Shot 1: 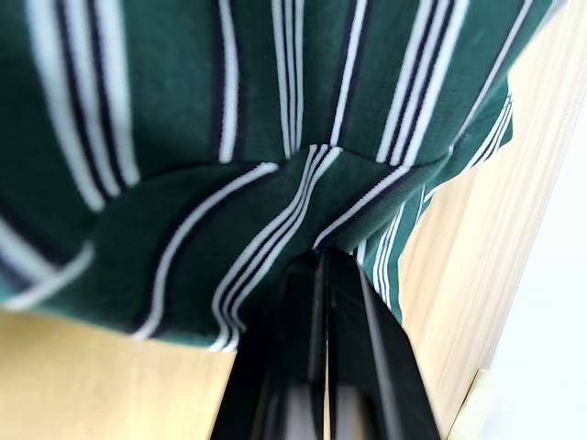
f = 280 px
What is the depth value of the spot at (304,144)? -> 79 mm
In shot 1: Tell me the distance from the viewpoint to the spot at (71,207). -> 60 mm
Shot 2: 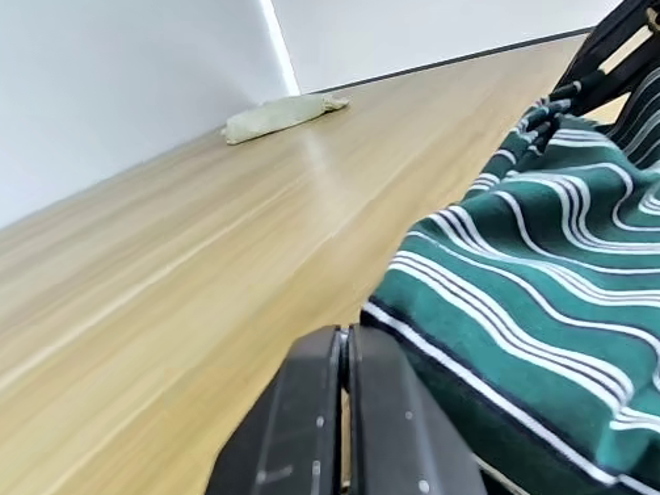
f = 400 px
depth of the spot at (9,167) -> 579 mm
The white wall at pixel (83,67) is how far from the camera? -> 642 mm
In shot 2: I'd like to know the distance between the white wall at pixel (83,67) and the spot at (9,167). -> 187 mm
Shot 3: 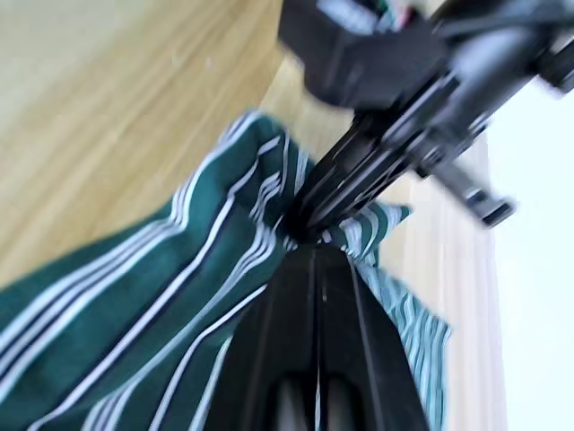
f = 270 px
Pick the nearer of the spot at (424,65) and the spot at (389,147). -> the spot at (424,65)
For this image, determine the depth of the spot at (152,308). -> 128 mm
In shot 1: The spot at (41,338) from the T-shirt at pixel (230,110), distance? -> 72 mm
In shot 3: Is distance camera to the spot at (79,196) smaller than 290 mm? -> yes
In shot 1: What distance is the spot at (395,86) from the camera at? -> 76 mm
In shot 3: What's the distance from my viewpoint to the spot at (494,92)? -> 146 mm
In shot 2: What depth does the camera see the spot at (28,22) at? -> 586 mm
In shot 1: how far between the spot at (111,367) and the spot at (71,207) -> 47 mm
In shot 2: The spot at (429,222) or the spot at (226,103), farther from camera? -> the spot at (226,103)
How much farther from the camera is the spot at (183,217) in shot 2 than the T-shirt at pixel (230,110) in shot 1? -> 364 mm
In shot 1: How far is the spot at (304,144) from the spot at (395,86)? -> 29 mm
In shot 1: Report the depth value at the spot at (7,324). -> 62 mm
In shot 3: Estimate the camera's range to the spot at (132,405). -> 119 mm
